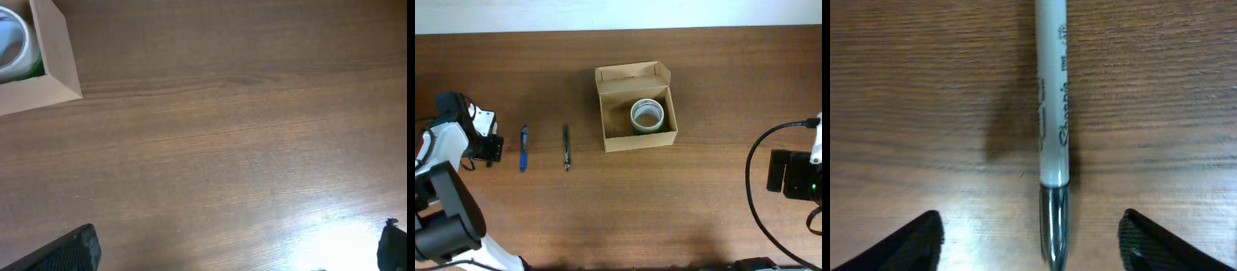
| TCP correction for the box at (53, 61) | Left 0.234m, up 0.008m |
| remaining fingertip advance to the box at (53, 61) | 0.285m |
